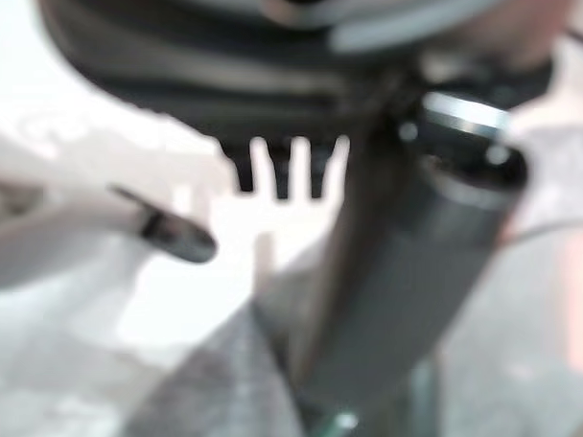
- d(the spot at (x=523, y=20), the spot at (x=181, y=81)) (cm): 5
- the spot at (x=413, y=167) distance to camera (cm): 5
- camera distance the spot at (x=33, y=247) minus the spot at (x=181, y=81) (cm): 13
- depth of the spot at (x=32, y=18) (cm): 42
